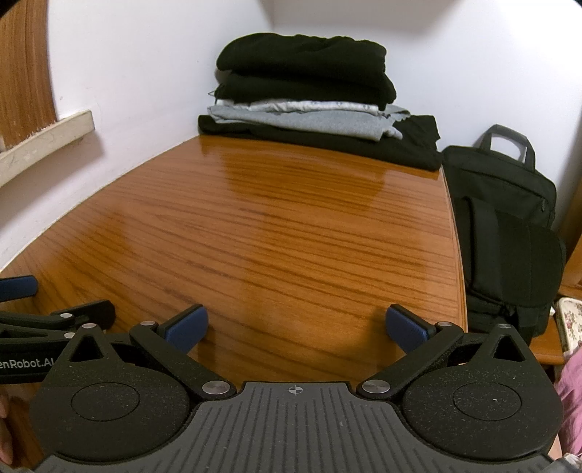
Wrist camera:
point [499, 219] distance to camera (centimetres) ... 45.7
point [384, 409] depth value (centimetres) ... 5.3
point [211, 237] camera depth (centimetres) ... 22.3
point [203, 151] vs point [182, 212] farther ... point [203, 151]
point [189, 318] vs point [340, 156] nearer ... point [189, 318]
